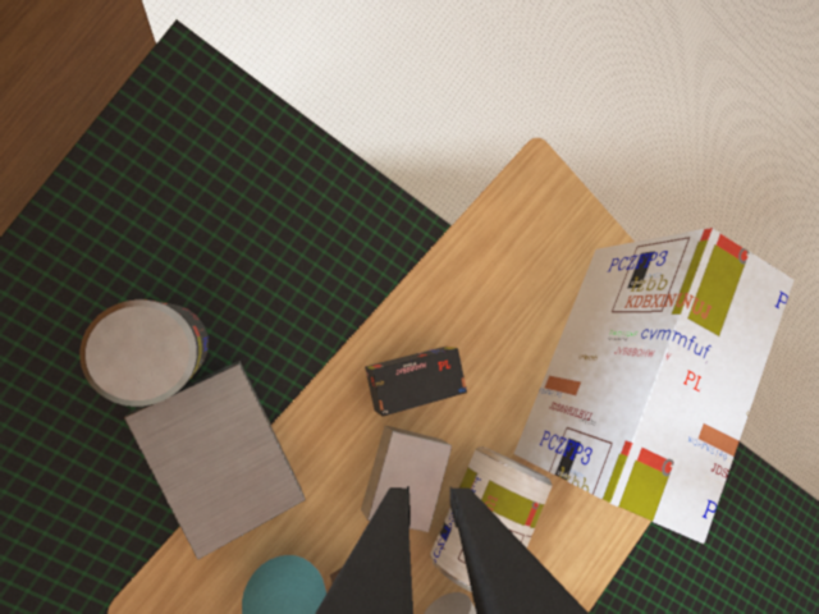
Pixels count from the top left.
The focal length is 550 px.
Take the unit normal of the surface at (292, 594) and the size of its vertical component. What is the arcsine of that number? 56°.
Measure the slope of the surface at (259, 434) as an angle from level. 0°.
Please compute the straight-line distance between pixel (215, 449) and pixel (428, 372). 7.3 inches.
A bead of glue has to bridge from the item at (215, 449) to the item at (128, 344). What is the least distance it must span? 0.2 inches.
